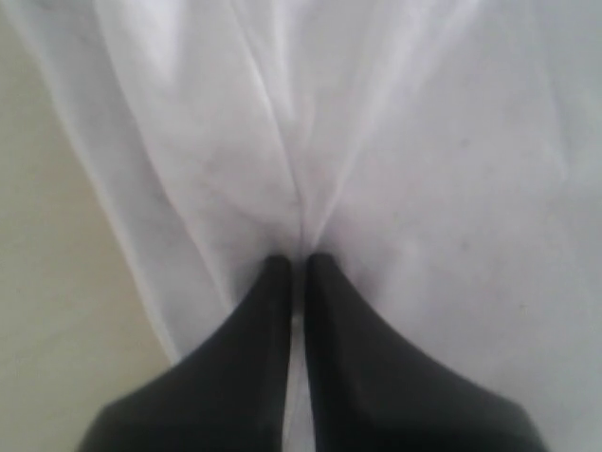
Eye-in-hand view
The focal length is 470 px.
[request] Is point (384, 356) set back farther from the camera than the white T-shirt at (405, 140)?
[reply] No
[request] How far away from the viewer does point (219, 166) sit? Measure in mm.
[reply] 124
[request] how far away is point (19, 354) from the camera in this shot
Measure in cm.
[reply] 12.8
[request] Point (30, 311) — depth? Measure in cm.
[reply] 12.6
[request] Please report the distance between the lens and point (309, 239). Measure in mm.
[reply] 134
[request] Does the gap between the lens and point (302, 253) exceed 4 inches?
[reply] Yes
